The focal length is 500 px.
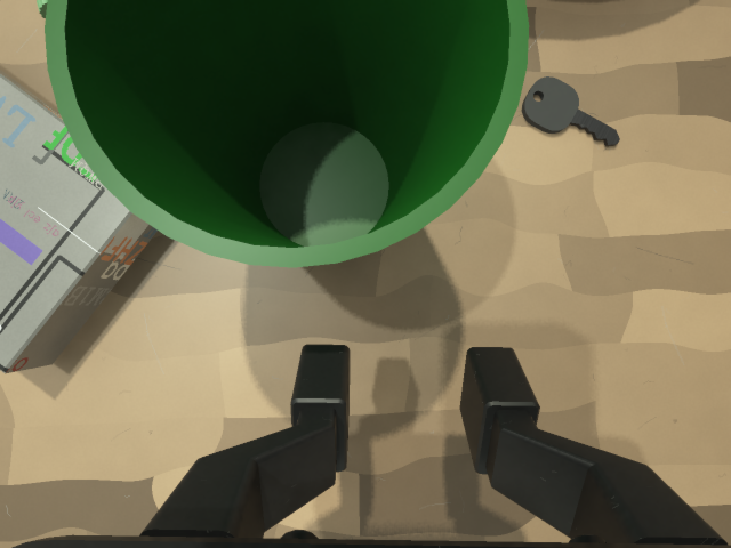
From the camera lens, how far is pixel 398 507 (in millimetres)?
178

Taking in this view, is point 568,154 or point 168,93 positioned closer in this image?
point 168,93

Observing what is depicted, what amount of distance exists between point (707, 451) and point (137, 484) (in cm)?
20.4

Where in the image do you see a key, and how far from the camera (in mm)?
(562,111), 185 mm

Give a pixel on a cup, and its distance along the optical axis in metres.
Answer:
(287, 114), 0.169 metres

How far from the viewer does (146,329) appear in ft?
0.587

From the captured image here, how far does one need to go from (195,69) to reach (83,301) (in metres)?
0.092

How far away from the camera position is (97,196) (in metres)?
0.156

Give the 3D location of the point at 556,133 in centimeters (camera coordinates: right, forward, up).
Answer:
(7.2, 18.8, 5.3)

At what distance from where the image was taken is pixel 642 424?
0.597 ft

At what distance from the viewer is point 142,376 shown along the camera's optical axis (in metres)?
0.178

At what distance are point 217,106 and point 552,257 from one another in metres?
0.126

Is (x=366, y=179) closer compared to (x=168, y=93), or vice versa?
(x=168, y=93)

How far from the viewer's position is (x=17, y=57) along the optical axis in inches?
7.23

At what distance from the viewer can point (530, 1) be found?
19.1cm

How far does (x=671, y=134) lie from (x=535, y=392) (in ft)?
0.360

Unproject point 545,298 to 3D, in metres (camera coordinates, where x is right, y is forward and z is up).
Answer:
(0.066, 0.184, -0.009)

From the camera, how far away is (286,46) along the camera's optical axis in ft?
0.444

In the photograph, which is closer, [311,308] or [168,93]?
[168,93]
